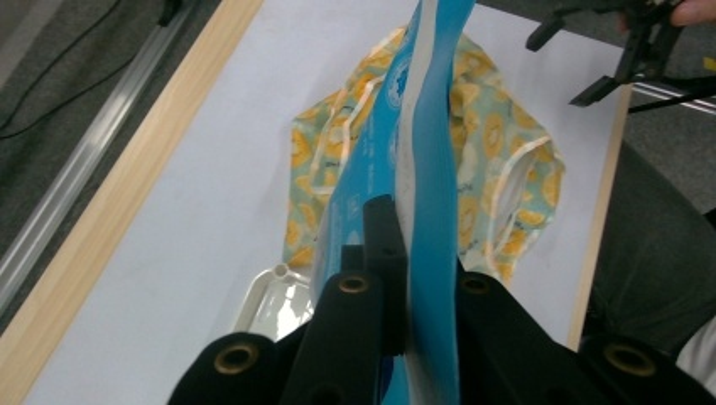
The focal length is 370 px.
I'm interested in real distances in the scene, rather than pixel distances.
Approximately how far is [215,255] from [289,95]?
220 millimetres

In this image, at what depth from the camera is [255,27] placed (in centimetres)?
50.4

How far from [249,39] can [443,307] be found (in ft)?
1.703

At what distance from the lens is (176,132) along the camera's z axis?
0.463m

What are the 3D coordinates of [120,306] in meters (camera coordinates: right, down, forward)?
(-0.258, 0.112, 0.395)

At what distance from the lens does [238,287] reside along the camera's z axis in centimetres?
40.3

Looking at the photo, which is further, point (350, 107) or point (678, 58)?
point (678, 58)

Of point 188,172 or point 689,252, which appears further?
point 689,252

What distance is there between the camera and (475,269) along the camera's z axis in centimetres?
35.3

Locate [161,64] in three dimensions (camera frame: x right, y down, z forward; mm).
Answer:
(-664, -465, 1226)

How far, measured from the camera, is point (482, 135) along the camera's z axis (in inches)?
14.07

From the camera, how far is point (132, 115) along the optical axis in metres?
1.165

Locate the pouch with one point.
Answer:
[426,152]

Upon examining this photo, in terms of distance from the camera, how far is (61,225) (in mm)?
1027

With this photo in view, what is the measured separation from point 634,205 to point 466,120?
343mm

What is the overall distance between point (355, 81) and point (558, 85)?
285 mm

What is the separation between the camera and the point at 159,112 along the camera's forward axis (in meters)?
0.472

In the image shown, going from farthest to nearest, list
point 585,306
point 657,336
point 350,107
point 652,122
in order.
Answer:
1. point 652,122
2. point 657,336
3. point 585,306
4. point 350,107
